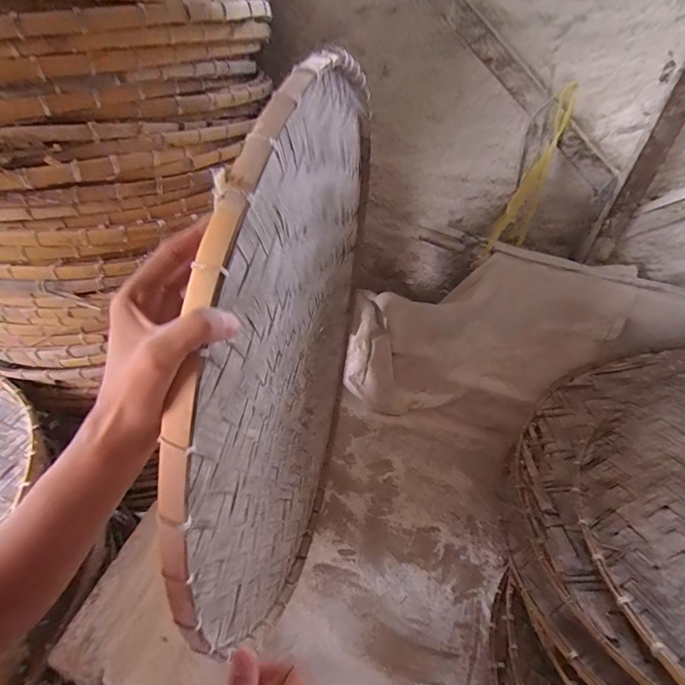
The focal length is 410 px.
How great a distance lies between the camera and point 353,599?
68.1 cm

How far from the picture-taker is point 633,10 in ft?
2.537

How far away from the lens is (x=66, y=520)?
27.0 cm

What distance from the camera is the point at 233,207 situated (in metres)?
0.257

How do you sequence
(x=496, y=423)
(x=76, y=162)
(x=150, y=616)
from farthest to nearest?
(x=496, y=423) → (x=150, y=616) → (x=76, y=162)

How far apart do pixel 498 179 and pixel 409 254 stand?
299 mm

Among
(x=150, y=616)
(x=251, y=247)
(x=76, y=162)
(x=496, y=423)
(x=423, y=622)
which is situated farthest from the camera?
(x=496, y=423)

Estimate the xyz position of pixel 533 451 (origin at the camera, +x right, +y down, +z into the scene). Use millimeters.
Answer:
(360, 206, 765)

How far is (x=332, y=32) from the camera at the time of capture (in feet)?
3.062

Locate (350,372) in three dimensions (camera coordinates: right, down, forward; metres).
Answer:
(0.019, 0.074, 1.011)

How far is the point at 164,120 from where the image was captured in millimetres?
579

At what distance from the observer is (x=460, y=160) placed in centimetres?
101.0

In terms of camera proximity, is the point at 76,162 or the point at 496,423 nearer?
the point at 76,162

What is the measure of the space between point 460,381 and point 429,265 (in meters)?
0.368

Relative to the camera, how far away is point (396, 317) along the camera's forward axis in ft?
3.378

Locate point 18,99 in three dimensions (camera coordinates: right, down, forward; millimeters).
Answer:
(-373, -279, 467)

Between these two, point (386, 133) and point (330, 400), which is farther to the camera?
point (386, 133)

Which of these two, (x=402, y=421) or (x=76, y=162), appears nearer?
(x=76, y=162)

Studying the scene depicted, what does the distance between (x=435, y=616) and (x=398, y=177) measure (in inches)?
38.57

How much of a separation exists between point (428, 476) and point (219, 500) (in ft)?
2.151

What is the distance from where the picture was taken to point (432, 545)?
0.773 metres

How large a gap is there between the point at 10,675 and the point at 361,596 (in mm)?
477

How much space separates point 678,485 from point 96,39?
38.23 inches
